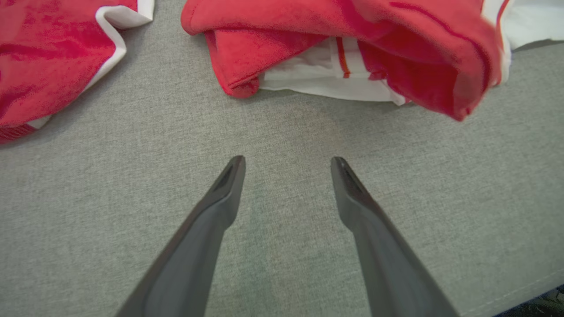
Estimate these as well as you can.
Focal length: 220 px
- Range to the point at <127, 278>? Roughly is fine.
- 5 inches
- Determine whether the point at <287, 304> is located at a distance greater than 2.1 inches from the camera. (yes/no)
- Yes
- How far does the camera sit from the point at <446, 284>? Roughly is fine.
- 5 inches
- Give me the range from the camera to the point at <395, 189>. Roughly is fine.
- 5 inches
